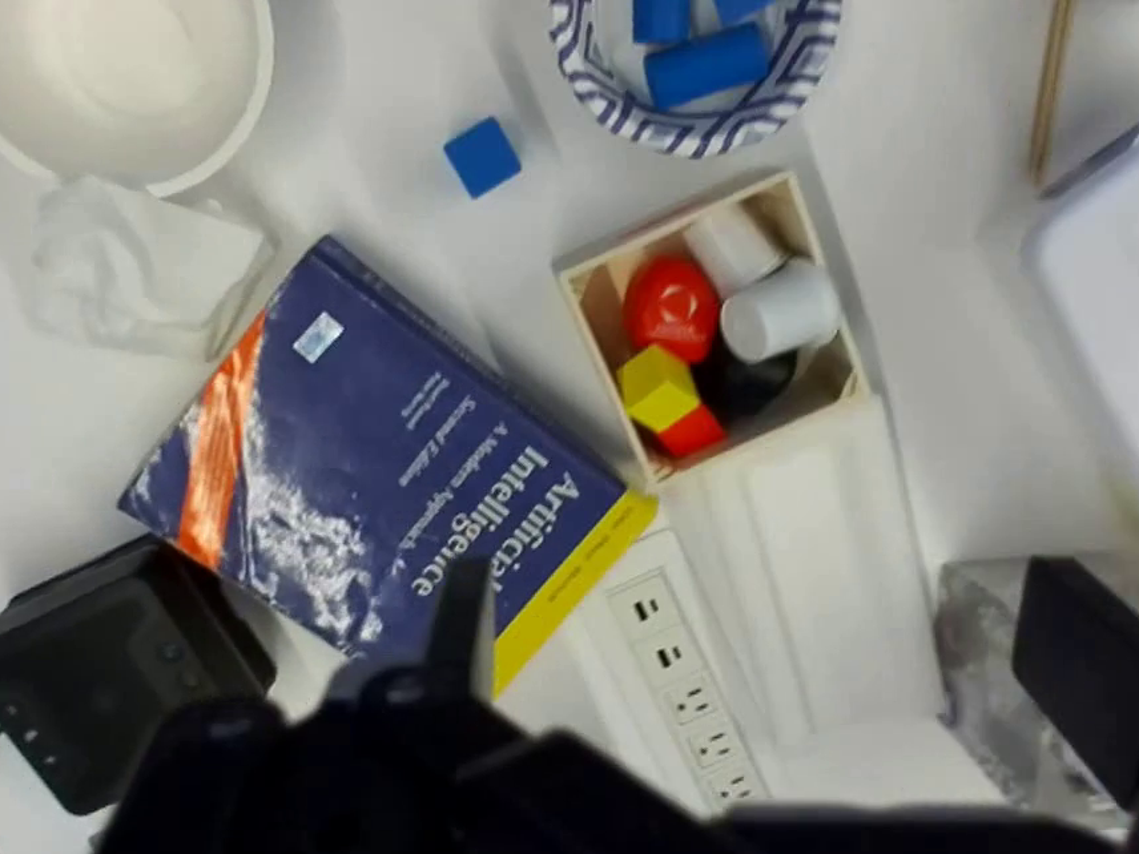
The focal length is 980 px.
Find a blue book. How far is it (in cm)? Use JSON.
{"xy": [358, 460], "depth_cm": 55.0}
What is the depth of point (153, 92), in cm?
51.8
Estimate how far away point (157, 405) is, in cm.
57.1
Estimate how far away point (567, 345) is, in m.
0.58
